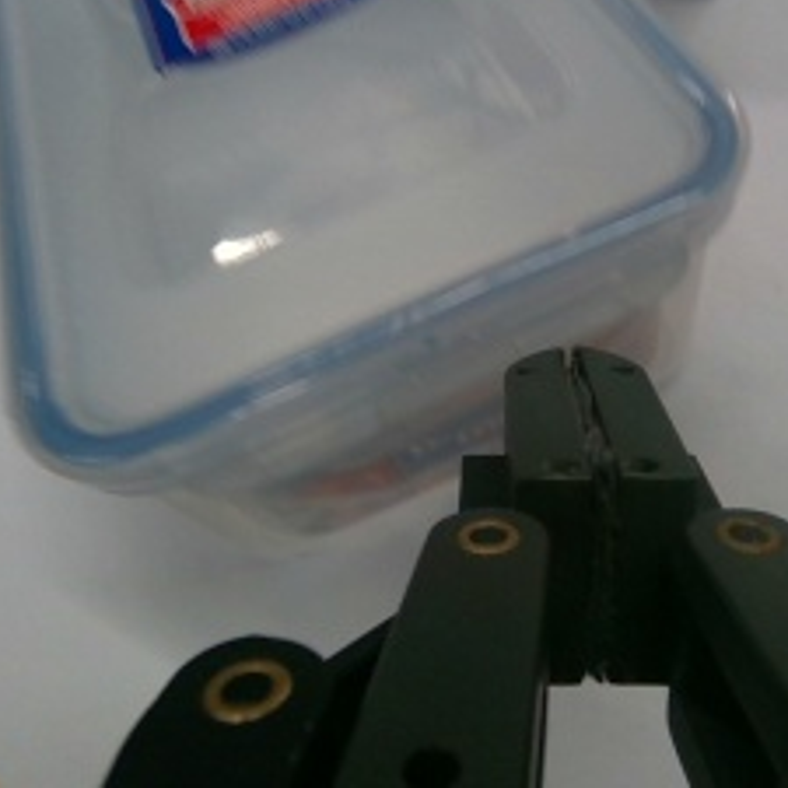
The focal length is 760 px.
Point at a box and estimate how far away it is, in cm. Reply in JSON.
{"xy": [320, 211], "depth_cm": 12.4}
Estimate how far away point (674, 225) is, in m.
0.116
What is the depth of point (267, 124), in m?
0.135
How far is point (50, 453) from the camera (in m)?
0.108
